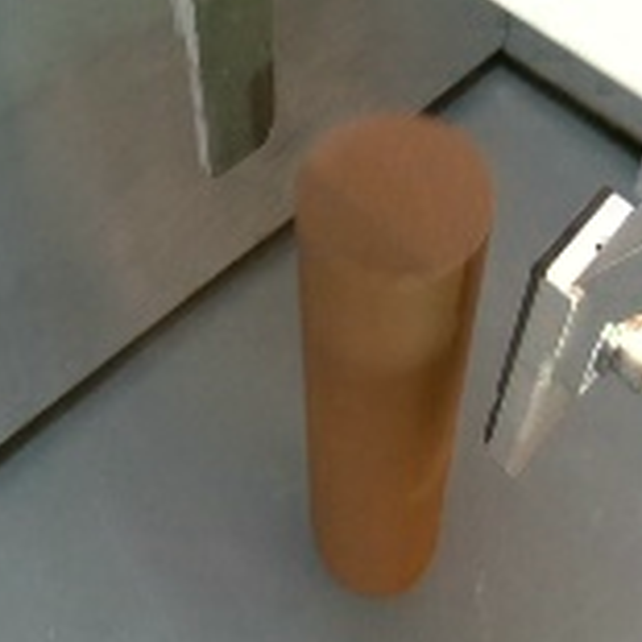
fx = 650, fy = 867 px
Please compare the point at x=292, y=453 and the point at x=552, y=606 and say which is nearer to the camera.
The point at x=552, y=606.
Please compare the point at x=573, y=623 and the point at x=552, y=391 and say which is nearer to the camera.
The point at x=552, y=391.
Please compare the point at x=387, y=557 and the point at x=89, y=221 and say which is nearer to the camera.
The point at x=387, y=557.
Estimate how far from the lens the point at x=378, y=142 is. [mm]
142 mm.
